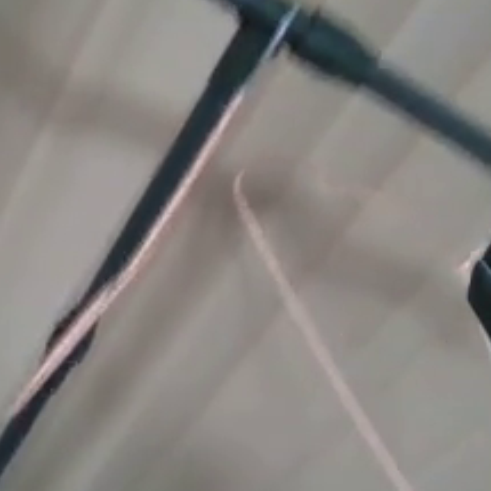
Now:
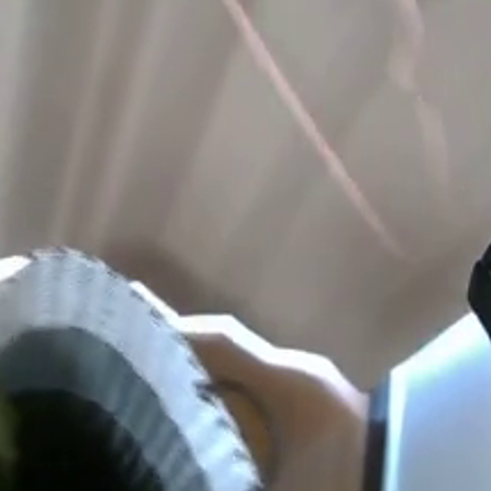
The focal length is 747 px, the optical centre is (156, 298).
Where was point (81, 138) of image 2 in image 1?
[58, 414]
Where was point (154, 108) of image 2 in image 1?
[138, 398]
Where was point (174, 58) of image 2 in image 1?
[172, 358]
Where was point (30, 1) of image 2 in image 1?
[58, 290]
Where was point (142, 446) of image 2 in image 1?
out of view
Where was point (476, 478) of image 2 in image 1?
out of view
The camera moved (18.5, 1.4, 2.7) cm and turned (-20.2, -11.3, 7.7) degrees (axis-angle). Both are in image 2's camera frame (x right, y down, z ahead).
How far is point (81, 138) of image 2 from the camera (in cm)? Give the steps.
In image 1: (58, 414)
Lens distortion: small
Without the rotation = (58, 414) rotated by (20.2, 11.3, -7.7) degrees = (205, 150)
Parallax in x = 205 − 81 = 124 px
Pixels from centre = 205 − 156 = 49 px
Depth = (focal length × move right − pixels from centre × move ahead) / parallax = (747 × 18.5 − 49 × 2.7) / 124 = (13819.5 − 132.3) / 124 = 13687.2 / 124 = 110.4 cm
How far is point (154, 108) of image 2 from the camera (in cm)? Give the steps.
In image 1: (138, 398)
Lens distortion: small
Without the rotation = (138, 398) rotated by (20.2, 11.3, -7.7) degrees = (284, 122)
Parallax in x = 284 − 154 = 130 px
Pixels from centre = 284 − 156 = 128 px
Depth = (focal length × move right − pixels from centre × move ahead) / parallax = (747 × 18.5 − 128 × 2.7) / 130 = (13819.5 − 345.6) / 130 = 13473.9 / 130 = 103.6 cm
